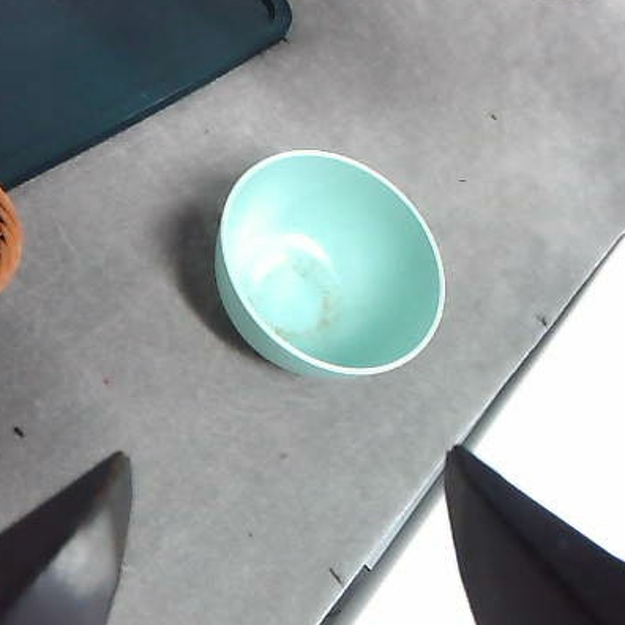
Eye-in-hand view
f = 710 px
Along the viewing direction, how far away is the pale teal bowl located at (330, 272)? approximately 15.8 inches
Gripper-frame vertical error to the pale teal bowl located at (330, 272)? down: 2.2 inches
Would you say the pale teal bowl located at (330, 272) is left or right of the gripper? right
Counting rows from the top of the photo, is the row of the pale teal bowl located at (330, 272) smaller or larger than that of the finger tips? smaller
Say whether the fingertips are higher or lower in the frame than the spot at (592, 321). lower
